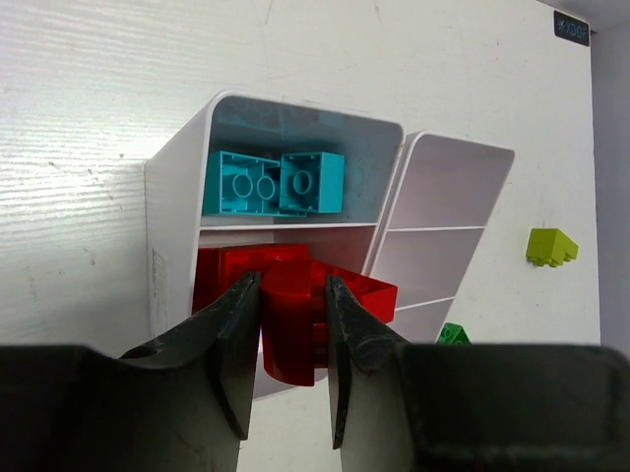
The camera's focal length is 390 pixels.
the spot at pixel (232, 367) depth value = 8.7 cm
the spot at pixel (571, 333) or the spot at pixel (454, 316) nearer camera = the spot at pixel (454, 316)
the spot at pixel (598, 420)/the spot at pixel (134, 105) farther from lens = the spot at pixel (134, 105)
the spot at pixel (97, 85) depth value = 22.9 cm
spatial distance the spot at pixel (232, 367) to the spot at pixel (571, 333) = 64.5 cm
distance from camera to the spot at pixel (529, 208) = 49.7 cm
dist the spot at pixel (97, 85) to the spot at pixel (454, 316) = 38.5 cm
